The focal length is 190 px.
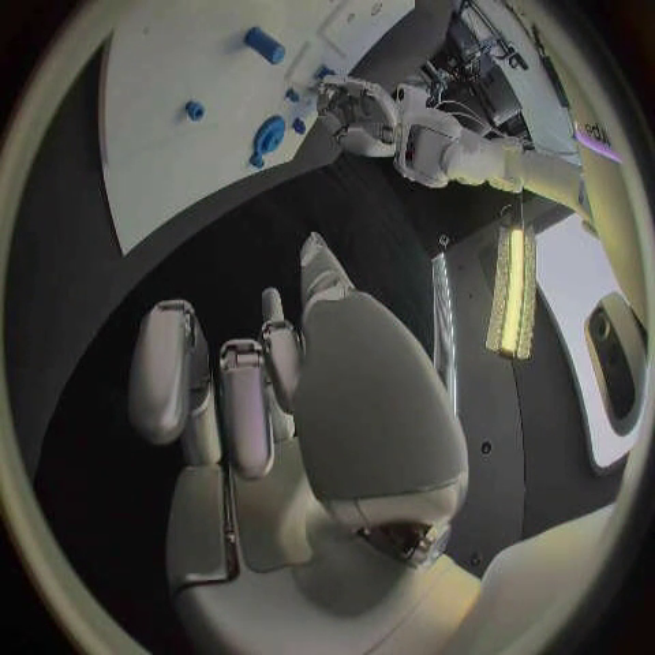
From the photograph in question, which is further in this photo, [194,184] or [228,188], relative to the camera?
[228,188]

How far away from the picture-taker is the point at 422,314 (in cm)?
166.4

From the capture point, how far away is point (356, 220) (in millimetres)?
1332

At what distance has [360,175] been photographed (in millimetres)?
1677

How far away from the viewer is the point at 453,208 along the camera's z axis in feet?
6.727

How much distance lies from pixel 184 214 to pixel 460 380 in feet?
5.947

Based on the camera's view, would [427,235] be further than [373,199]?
Yes

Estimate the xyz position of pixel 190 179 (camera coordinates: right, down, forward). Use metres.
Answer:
(-0.167, -0.150, 0.168)

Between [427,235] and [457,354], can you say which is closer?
[457,354]

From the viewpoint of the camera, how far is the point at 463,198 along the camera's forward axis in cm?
191.3

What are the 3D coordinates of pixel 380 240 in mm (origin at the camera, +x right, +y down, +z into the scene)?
(500, -605, 1490)

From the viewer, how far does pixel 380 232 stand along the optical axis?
1543 millimetres

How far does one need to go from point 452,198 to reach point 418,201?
51.7 centimetres

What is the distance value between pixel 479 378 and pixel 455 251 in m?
1.731

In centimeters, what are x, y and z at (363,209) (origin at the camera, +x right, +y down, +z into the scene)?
(36.0, -82.9, 146.5)

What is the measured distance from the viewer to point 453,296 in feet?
5.968

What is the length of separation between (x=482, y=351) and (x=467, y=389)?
31.7cm

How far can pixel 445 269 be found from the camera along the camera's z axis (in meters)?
2.169

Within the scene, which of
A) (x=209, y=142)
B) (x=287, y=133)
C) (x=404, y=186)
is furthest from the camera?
(x=404, y=186)

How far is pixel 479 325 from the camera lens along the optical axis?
1365mm

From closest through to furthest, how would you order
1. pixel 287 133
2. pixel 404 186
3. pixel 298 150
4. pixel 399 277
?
pixel 287 133, pixel 298 150, pixel 399 277, pixel 404 186

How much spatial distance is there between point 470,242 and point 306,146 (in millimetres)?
2728

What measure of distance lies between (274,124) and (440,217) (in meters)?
2.902
